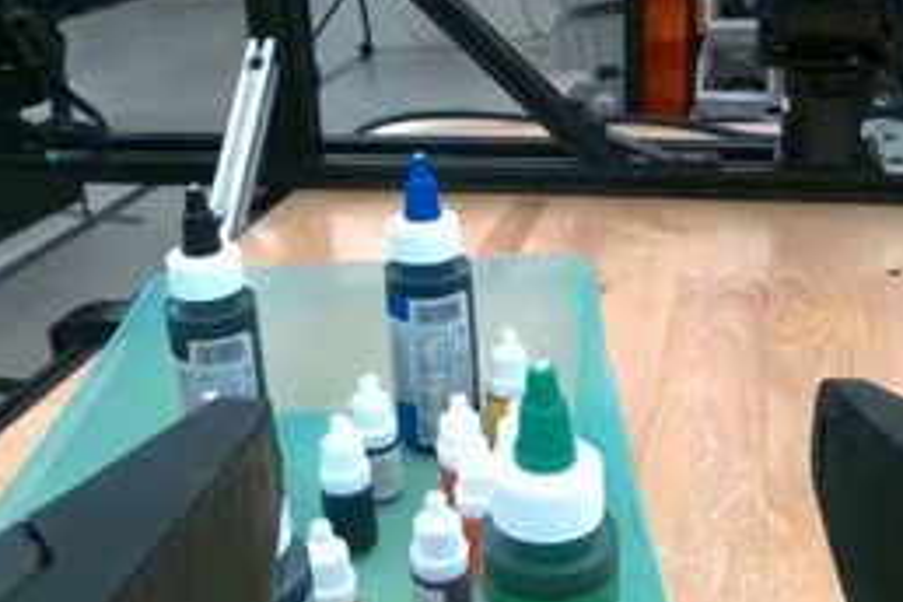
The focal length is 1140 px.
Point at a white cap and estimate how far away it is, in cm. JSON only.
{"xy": [442, 540], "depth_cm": 35.4}
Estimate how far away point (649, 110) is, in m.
2.796
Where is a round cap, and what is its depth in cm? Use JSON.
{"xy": [341, 446], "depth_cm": 39.2}
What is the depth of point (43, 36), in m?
0.854
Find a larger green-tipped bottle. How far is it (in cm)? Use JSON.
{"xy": [551, 551], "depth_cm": 26.1}
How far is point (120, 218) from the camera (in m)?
3.216
